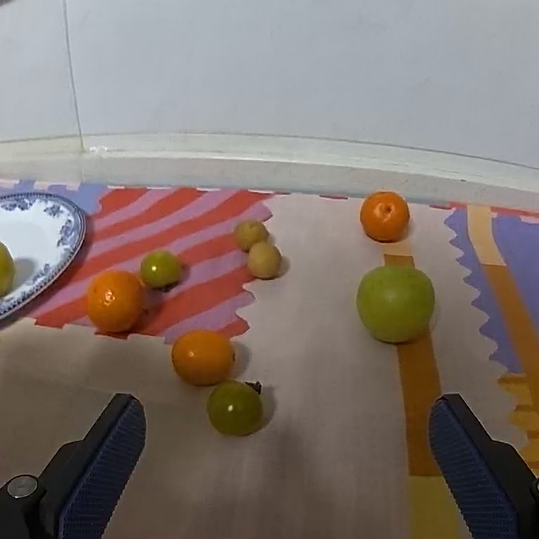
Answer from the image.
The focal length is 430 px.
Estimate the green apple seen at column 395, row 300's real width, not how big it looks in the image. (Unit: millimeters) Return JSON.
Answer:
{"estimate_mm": 48}
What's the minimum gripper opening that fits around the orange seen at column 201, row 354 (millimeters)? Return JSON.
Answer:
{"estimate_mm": 35}
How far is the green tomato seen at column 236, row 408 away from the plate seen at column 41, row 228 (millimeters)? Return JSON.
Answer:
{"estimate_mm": 284}
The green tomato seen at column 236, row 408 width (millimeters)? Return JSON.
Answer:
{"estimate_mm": 28}
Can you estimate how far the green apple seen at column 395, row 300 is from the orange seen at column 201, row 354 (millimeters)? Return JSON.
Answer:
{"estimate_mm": 116}
